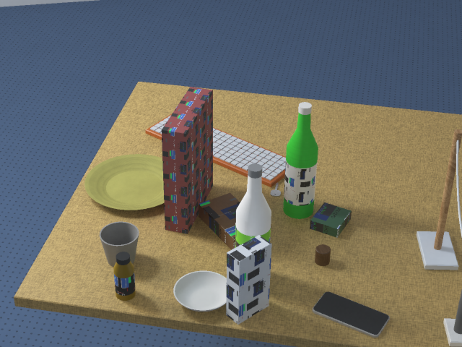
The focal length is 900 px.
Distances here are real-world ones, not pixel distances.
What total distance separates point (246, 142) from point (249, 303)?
68.2cm

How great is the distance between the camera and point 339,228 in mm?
2149

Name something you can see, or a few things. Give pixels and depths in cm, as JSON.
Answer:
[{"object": "box", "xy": [188, 159], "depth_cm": 205.3}]

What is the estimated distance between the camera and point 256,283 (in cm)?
188.5

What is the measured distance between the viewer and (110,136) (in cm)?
252.3

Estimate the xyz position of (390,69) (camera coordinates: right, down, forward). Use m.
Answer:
(0.807, -0.529, 4.545)

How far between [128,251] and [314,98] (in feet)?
7.887

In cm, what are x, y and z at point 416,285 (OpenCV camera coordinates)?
(41.7, 25.1, 201.8)

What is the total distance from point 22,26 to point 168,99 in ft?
8.118

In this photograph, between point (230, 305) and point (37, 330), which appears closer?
point (230, 305)

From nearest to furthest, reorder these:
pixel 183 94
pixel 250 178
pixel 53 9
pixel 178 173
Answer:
pixel 250 178 < pixel 178 173 < pixel 183 94 < pixel 53 9

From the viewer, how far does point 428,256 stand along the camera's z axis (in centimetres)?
208.0

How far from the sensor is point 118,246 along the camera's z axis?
2.003 metres

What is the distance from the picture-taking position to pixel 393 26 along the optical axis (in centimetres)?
496.6

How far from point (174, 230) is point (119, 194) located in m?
0.210

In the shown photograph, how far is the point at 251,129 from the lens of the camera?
2564 millimetres

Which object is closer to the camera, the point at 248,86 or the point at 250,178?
the point at 250,178

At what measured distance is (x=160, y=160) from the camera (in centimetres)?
239.0
